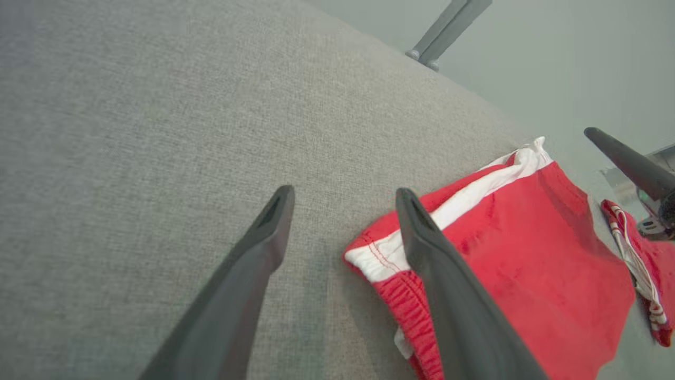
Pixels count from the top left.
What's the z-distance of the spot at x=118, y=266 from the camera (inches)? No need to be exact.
4 inches
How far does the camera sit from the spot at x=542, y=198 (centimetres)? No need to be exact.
27 centimetres
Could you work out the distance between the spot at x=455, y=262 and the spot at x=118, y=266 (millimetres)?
125 millimetres
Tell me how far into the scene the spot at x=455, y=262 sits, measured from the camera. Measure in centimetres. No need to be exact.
7 centimetres
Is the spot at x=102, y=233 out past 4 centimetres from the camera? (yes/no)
yes
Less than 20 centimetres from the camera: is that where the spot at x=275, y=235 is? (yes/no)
yes
